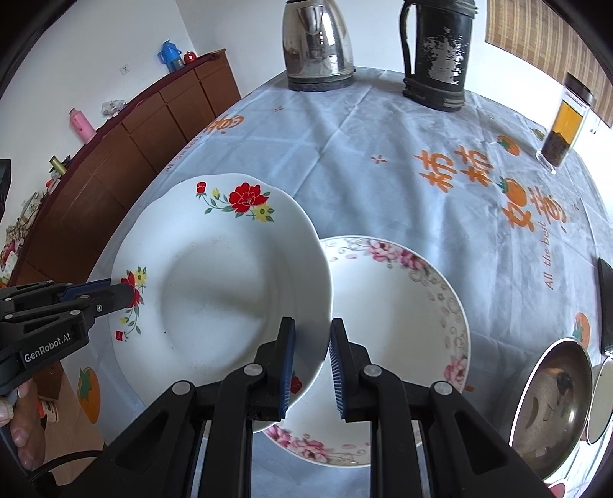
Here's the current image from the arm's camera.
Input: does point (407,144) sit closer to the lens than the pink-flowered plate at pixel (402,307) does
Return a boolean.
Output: False
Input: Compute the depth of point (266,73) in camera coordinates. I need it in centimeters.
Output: Roughly 161.4 cm.
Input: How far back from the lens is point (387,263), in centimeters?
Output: Roughly 18.5 cm.
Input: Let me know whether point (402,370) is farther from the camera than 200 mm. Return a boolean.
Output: False
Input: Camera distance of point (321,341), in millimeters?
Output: Roughly 113 mm.
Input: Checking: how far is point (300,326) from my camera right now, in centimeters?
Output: Roughly 12.3 cm.
